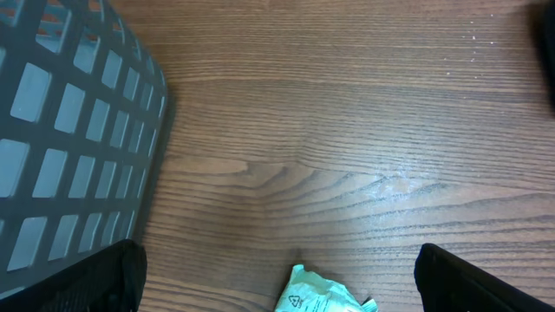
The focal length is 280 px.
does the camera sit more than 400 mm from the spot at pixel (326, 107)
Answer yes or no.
No.
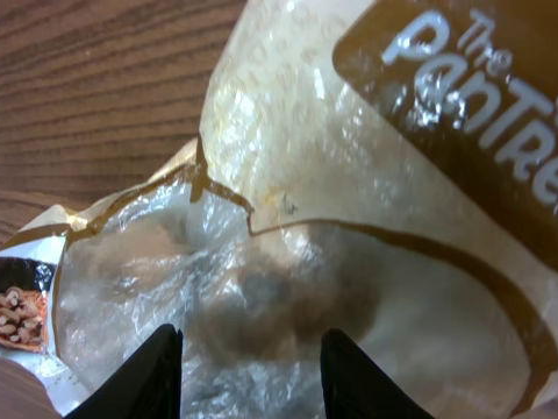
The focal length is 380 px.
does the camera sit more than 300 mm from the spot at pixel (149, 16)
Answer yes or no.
No.
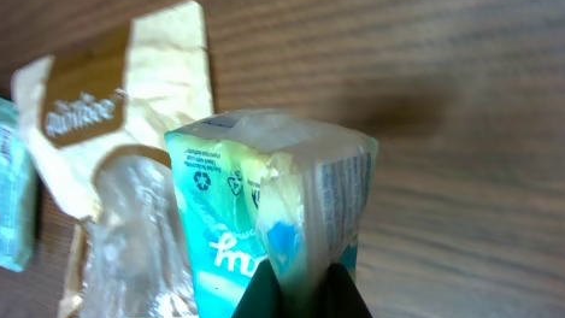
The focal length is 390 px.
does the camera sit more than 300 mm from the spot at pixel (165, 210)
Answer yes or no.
No.
